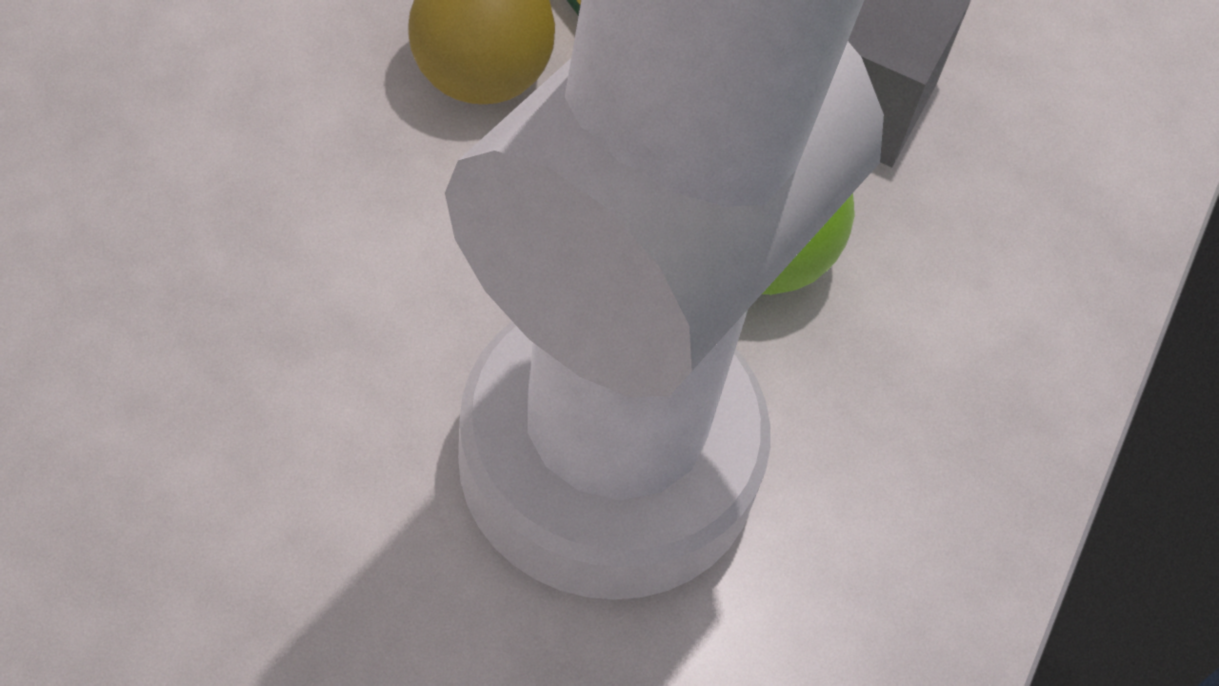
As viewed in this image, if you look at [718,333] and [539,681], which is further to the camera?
[539,681]

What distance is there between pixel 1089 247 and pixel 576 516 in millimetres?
250

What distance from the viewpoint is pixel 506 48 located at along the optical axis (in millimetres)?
606

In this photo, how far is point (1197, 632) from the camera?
1.531 metres

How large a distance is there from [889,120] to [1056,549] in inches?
6.94

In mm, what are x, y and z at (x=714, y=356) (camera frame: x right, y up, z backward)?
(30, -4, -463)

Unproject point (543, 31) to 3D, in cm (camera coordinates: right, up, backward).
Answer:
(-2.5, 11.8, -61.6)

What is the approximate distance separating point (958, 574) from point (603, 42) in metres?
0.278

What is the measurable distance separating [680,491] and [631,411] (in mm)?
63

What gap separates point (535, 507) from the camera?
1.707 ft

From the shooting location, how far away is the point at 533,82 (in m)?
0.631

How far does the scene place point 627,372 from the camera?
421 mm

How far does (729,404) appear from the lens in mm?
547

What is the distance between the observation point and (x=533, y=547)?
0.522 metres

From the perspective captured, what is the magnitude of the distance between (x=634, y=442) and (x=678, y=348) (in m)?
0.100

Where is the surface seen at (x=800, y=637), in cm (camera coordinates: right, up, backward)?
(6.4, -9.8, -54.3)

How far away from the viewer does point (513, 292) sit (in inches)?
16.98

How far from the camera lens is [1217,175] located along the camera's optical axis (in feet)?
2.181

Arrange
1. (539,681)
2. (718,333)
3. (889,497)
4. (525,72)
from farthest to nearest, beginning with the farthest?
(525,72) → (889,497) → (539,681) → (718,333)

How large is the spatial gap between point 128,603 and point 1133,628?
3.953 feet

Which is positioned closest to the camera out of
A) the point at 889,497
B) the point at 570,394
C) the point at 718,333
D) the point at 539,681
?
the point at 718,333

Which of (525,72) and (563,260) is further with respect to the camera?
(525,72)

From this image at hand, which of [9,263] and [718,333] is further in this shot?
[9,263]
